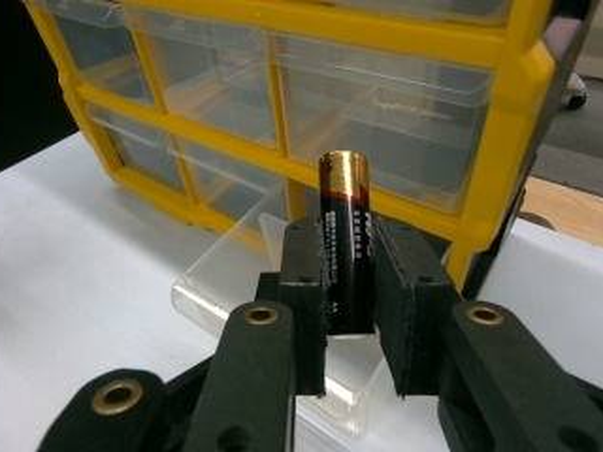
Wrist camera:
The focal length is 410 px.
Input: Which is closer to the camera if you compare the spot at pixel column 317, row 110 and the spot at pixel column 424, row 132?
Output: The spot at pixel column 424, row 132
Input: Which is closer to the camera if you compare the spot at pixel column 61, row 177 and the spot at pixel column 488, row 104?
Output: The spot at pixel column 488, row 104
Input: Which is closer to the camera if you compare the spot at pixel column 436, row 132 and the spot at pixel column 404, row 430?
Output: The spot at pixel column 436, row 132
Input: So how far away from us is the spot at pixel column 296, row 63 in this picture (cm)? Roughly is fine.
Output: 20 cm
